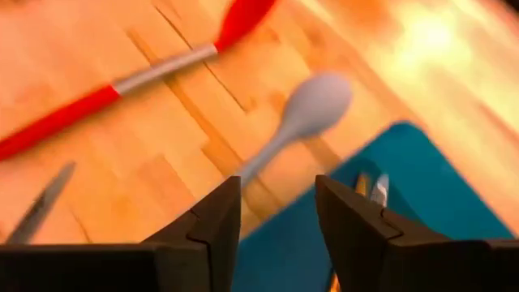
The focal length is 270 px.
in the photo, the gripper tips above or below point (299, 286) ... above
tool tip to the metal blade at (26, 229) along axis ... 0.084 meters
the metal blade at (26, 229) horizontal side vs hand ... left
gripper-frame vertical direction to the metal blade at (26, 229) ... down
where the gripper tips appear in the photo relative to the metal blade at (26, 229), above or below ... above
